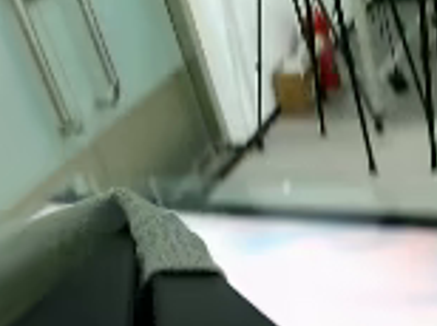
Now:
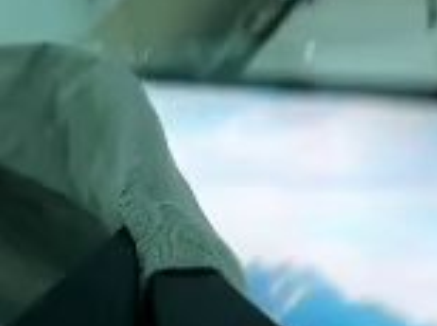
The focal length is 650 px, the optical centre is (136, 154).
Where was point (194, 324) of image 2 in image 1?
on the gripper
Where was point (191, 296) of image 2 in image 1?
on the gripper
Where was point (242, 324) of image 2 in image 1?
on the gripper
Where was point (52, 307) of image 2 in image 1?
on the gripper
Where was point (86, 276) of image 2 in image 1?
on the gripper
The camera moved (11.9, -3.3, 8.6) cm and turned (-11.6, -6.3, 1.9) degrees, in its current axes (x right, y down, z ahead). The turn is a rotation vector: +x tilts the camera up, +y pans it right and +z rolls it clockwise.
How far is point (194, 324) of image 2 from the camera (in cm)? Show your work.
In image 1: it moves with the camera, so can't triangulate
Depth by eye ~ 13.2 cm
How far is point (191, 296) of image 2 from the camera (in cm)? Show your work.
In image 1: it moves with the camera, so can't triangulate
Depth by eye ~ 14.5 cm
